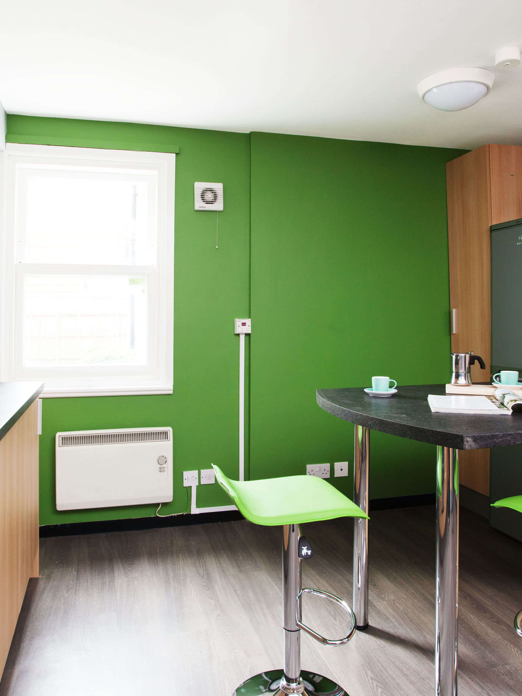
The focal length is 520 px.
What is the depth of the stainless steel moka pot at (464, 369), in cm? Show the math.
Edge pixels: (451, 368), (485, 368)
True size ≈ 13.1 cm
Size in the image = 485 − 451 = 34 px
Distance = focal length × true size ÷ size in the image = 520 × 13.1 ÷ 34 = 200.4 cm
